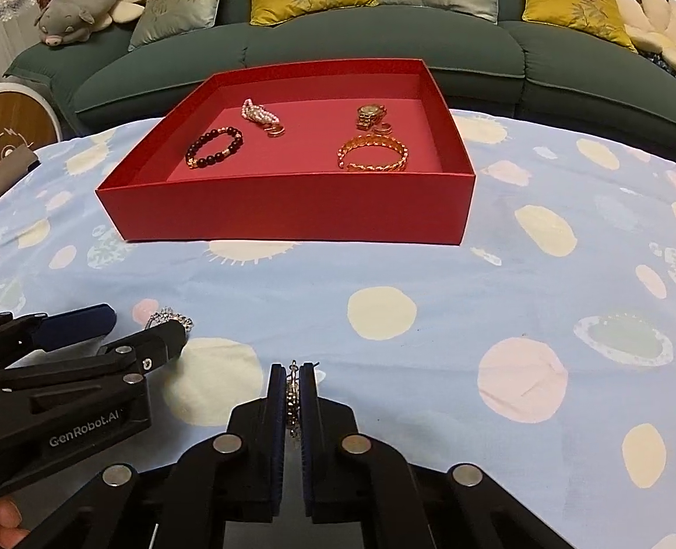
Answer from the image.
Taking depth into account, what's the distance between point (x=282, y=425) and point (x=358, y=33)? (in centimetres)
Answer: 91.8 cm
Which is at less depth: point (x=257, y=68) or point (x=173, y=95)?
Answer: point (x=257, y=68)
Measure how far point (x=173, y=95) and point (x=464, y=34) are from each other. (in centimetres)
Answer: 80.5 cm
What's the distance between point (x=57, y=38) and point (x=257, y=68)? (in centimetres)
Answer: 117.0 cm
